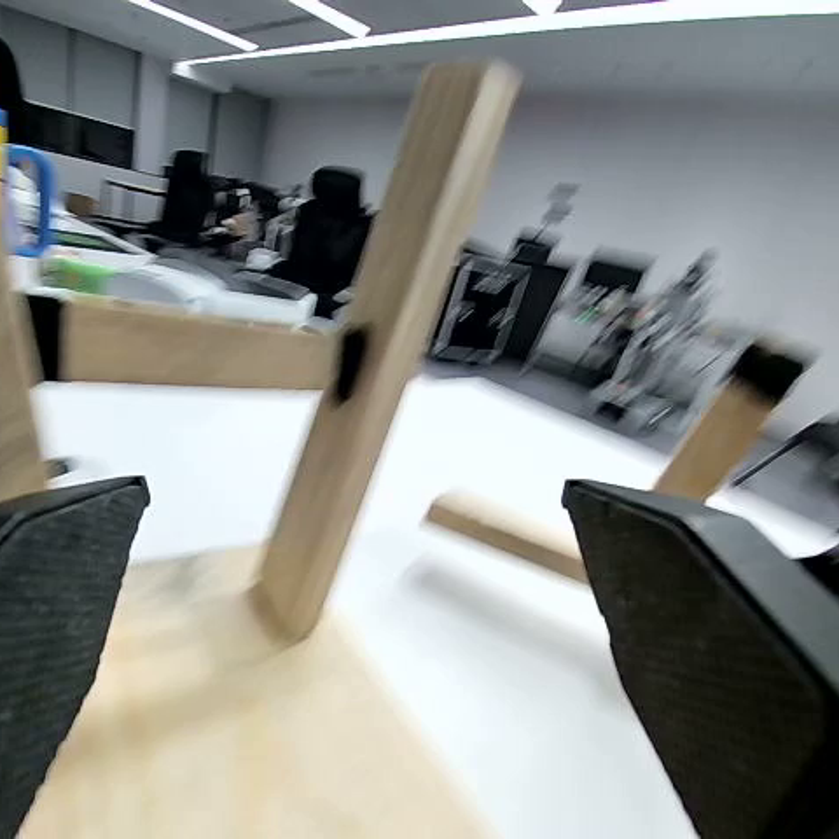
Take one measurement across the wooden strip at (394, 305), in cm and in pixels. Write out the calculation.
Physical span ≈ 21.6 cm
Endpoints: (284, 629), (476, 65)
Apparent span = √((476 − 284)² + (629 − 65)²) = 596 px
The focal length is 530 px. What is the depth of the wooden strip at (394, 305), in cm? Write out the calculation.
Depth = focal length × physical span ÷ apparent span = 530 × 21.6 ÷ 596 = 19.2 cm
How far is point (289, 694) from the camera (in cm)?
19.1
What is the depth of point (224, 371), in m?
0.18
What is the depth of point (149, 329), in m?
0.16
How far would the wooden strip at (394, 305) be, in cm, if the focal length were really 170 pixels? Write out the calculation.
Depth = focal length × physical span ÷ apparent span = 170 × 21.6 ÷ 596 = 6.2 cm
